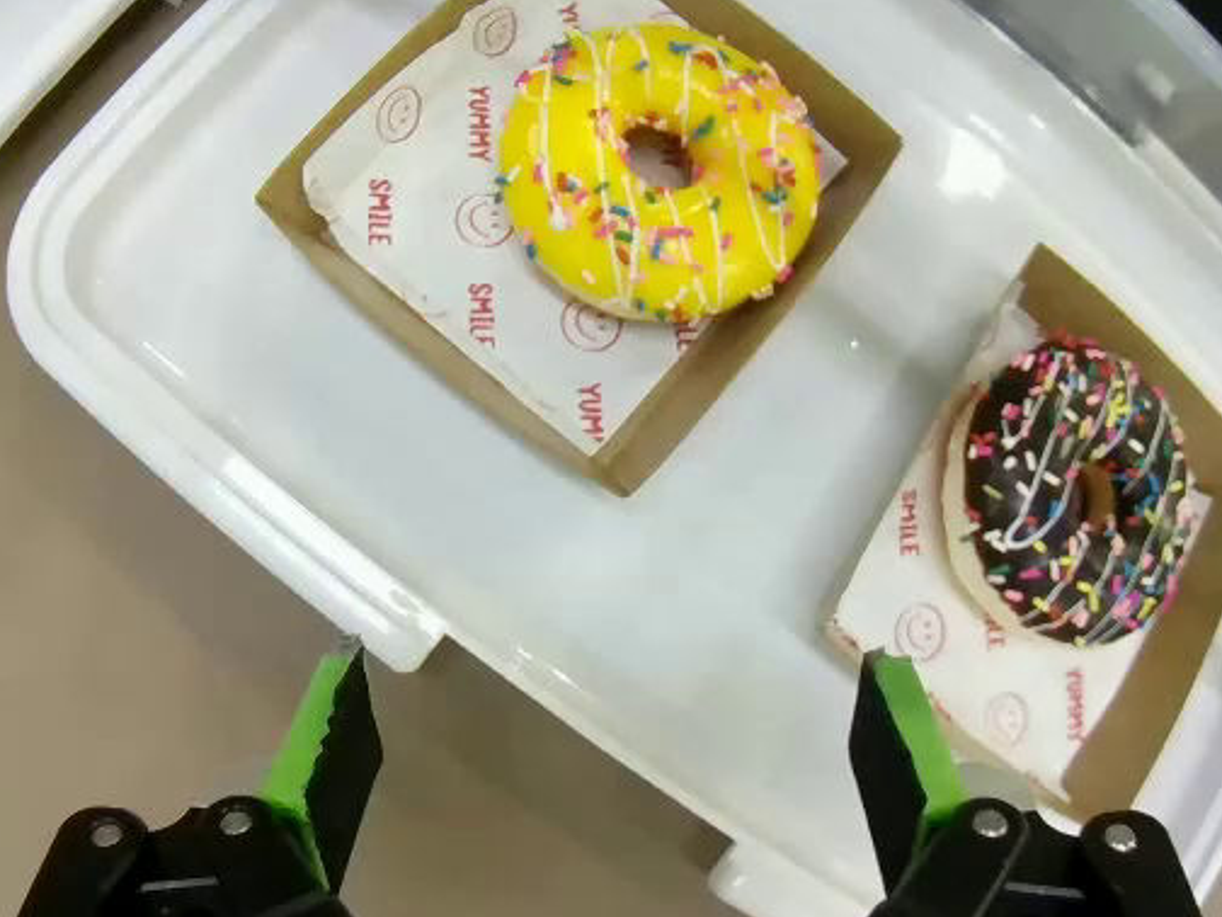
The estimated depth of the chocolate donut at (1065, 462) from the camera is 225 mm.
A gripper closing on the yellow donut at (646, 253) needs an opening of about 90 mm.
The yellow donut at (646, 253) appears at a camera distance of 227 mm.
